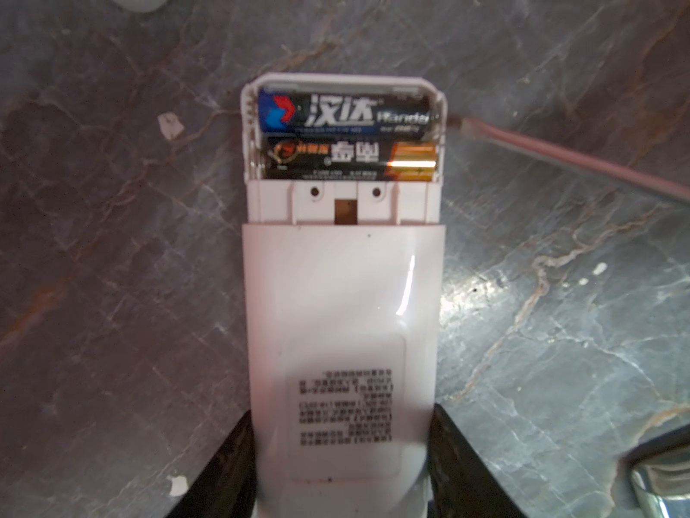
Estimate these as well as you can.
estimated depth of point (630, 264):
0.09 m
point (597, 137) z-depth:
0.08 m
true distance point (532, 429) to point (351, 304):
0.08 m
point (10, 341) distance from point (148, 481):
0.06 m
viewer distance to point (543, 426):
0.10 m
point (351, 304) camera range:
0.07 m
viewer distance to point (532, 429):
0.10 m
